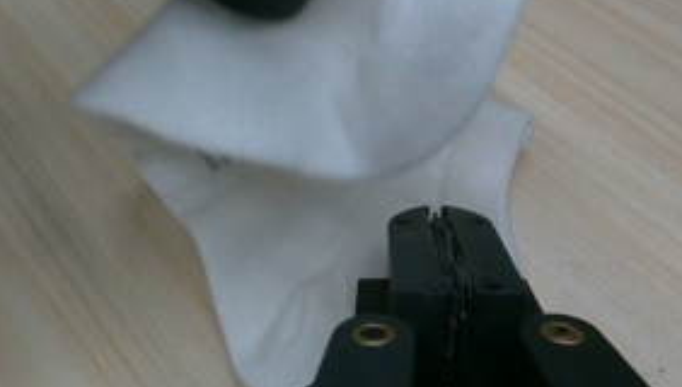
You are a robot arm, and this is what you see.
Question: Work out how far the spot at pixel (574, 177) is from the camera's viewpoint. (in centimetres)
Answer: 13.7

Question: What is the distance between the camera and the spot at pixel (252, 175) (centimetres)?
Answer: 12.6

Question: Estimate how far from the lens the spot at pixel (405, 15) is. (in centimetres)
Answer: 8.3

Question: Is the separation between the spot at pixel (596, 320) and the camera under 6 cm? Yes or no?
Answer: No

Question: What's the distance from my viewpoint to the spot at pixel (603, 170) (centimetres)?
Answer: 13.7

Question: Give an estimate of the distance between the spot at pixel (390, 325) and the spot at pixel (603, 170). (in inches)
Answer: 4.0

